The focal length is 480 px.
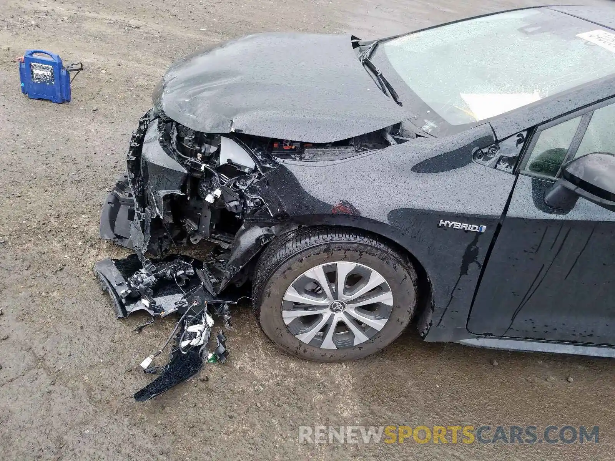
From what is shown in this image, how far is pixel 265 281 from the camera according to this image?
2.45 m

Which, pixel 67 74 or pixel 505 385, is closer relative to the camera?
pixel 505 385

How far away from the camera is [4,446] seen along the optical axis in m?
2.10

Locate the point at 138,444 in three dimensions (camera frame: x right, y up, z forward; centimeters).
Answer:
(-77, -97, 219)

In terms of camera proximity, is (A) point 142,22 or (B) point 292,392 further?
(A) point 142,22

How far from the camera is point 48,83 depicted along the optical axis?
15.5 ft

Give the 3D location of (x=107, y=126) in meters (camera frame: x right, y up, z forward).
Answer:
(-1.92, 1.00, 4.61)

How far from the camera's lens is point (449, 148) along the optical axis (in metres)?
2.23

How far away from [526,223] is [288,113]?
126 cm

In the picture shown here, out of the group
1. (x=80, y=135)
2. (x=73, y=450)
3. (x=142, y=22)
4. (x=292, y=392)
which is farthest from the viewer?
(x=142, y=22)

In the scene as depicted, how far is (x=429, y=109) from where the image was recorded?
2570 millimetres

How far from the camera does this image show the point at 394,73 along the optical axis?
9.78 ft

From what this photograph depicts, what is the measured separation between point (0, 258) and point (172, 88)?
154 centimetres

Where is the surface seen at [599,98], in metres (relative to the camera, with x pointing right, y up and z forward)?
(1.33, 0.60, 2.19)

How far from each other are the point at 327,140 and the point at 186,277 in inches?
48.4

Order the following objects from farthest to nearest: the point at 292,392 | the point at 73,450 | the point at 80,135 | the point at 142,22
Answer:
the point at 142,22 > the point at 80,135 > the point at 292,392 > the point at 73,450

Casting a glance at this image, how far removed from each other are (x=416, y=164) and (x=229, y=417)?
1.52 meters

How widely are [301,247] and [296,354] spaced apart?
68 centimetres

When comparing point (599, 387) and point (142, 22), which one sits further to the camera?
point (142, 22)

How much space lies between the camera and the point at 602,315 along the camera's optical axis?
8.11ft

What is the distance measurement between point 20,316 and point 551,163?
287cm

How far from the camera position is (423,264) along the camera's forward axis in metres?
2.38

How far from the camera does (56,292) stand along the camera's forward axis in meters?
2.86
